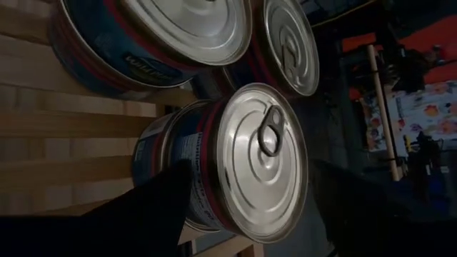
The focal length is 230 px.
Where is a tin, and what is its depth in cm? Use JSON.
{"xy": [159, 39], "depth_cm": 8.8}
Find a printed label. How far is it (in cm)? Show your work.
Position in the image: (189, 143)
Opposite edges: (187, 136), (208, 225)
Size in the image = √((208 − 187)² + (225 − 136)²) = 91 px
Real size ≈ 4.4 cm
Depth = focal length × real size / size in the image = 230 × 4.4 / 91 = 11.1 cm
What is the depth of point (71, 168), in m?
0.132
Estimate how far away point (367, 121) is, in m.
2.974
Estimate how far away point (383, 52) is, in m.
2.203
